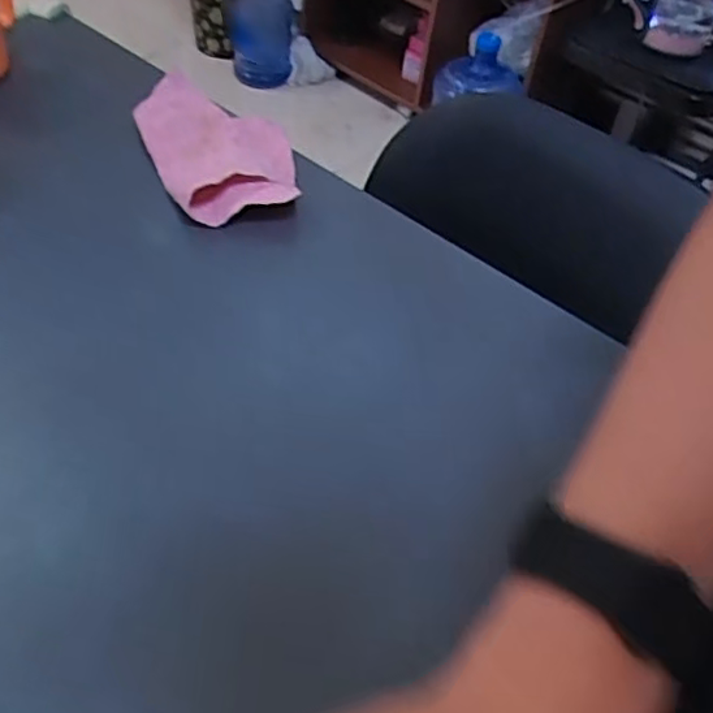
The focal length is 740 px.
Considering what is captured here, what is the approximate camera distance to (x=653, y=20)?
1.833 metres

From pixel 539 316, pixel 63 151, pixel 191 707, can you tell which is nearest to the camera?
pixel 191 707

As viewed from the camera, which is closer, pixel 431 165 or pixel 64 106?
pixel 64 106

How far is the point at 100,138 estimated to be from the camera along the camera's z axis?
63.2 cm

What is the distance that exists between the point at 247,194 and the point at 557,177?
0.365 m

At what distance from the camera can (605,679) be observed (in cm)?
20.4

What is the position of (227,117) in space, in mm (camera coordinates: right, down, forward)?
(-112, -207, 641)

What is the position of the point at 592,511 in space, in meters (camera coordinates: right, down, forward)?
(0.075, 0.049, 0.235)

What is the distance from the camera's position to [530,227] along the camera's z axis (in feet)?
2.632

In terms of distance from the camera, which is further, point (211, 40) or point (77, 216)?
point (211, 40)

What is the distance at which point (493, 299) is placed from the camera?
1.789 ft

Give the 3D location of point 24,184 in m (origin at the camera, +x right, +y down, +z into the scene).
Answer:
(-0.265, -0.138, 0.590)

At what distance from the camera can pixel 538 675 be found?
212mm

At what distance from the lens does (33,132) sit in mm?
644

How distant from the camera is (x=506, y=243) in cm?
80.9

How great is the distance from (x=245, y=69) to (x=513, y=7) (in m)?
0.969

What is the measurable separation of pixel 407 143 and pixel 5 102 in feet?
1.317

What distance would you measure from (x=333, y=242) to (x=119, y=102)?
247 millimetres

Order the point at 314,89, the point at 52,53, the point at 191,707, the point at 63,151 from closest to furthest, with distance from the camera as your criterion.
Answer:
the point at 191,707
the point at 63,151
the point at 52,53
the point at 314,89

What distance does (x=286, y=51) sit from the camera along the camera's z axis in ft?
8.909

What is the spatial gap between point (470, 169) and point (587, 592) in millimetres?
639

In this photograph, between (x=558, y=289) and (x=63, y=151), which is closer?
(x=63, y=151)

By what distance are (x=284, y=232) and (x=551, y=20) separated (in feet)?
5.838
